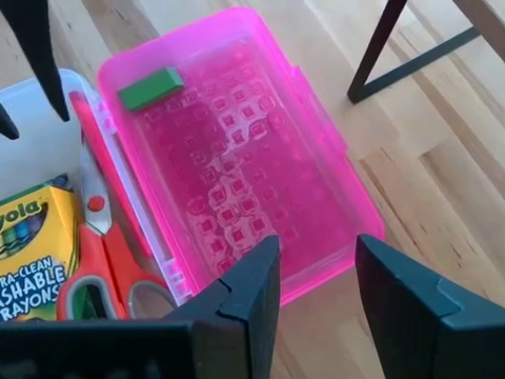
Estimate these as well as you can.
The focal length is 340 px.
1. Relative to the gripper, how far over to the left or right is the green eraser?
left by 114 millimetres
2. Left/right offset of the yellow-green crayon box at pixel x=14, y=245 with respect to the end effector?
left by 185 millimetres
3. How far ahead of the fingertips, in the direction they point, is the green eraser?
192 millimetres
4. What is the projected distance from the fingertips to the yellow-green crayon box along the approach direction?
90 millimetres
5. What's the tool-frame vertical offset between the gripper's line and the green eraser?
up by 41 millimetres
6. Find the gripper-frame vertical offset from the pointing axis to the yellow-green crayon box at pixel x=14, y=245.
down by 51 millimetres
